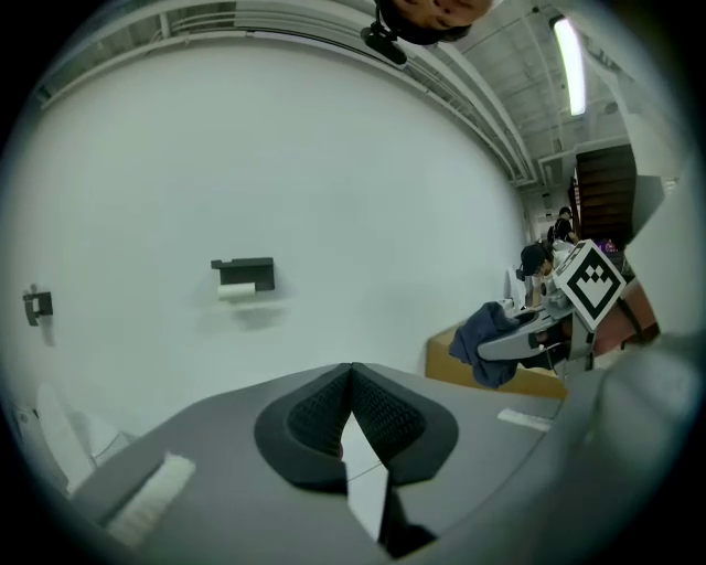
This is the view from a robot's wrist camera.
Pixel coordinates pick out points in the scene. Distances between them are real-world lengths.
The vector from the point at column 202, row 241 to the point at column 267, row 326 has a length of 34 cm.
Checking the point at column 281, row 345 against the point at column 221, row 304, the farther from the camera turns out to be the point at column 281, row 345.
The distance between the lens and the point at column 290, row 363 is 53 cm.
